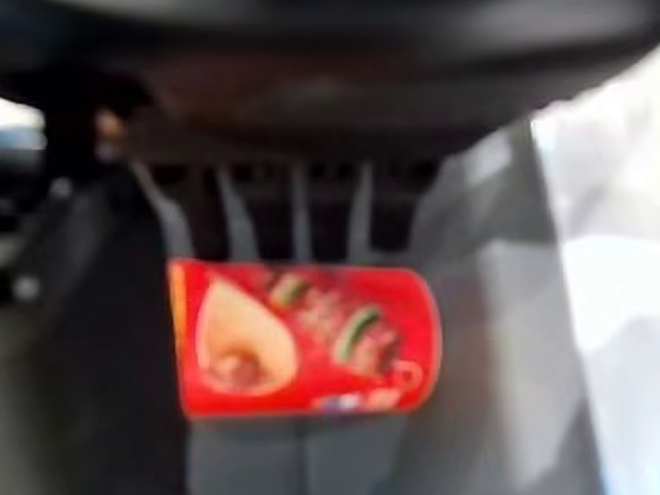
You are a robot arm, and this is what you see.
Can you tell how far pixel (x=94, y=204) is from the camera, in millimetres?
65 millimetres.
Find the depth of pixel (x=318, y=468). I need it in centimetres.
34.8 centimetres.
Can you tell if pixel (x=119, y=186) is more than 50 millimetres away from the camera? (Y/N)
Y.
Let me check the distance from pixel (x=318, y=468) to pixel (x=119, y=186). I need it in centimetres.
32.2 centimetres.
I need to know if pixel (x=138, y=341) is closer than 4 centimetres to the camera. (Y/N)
N.
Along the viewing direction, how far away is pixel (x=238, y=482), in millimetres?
324 millimetres.
